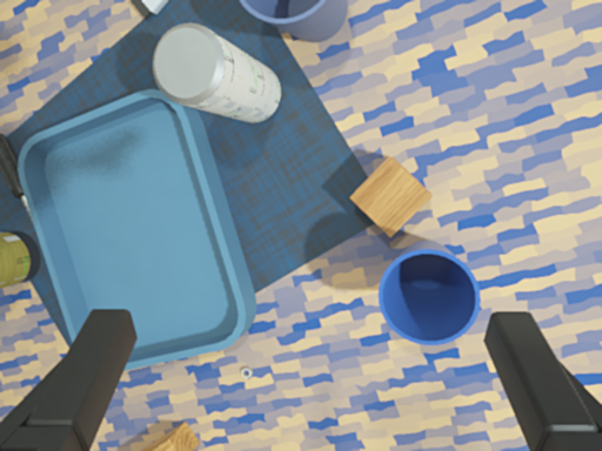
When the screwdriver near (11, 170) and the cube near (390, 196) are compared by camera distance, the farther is the screwdriver.
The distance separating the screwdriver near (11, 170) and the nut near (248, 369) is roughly 32.7 centimetres.
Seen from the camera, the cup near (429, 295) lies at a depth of 40.0 centimetres.
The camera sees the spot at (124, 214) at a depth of 48.4 centimetres.
